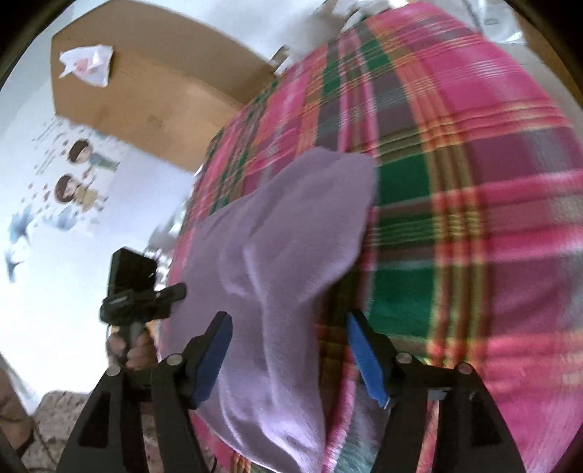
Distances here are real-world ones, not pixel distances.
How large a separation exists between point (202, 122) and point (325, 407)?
127.5cm

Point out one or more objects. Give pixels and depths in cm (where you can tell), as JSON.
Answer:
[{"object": "plaid cover", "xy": [473, 182], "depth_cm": 8.4}, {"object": "wooden wardrobe", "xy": [145, 95], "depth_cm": 74.9}, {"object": "plastic bag", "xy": [87, 66]}, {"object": "garment", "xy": [284, 237]}]

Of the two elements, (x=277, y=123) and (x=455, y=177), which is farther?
(x=277, y=123)

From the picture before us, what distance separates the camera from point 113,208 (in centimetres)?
113.5

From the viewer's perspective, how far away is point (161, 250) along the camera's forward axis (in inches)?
46.72

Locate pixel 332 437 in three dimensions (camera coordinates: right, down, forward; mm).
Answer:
(25, 107, 98)

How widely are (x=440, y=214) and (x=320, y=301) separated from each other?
91 millimetres

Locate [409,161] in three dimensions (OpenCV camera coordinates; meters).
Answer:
(0.076, -0.060, 0.119)

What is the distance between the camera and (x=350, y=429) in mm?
93

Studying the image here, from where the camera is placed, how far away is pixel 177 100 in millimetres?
816

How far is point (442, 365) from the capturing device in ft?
0.246

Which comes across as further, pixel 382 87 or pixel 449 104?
pixel 382 87

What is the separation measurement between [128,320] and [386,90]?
0.408 metres

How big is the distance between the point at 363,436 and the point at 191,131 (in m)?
1.393

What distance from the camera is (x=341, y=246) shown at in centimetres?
13.1

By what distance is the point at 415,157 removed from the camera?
11.6 centimetres

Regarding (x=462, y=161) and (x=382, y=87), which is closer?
(x=462, y=161)

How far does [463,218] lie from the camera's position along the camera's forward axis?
0.087 meters
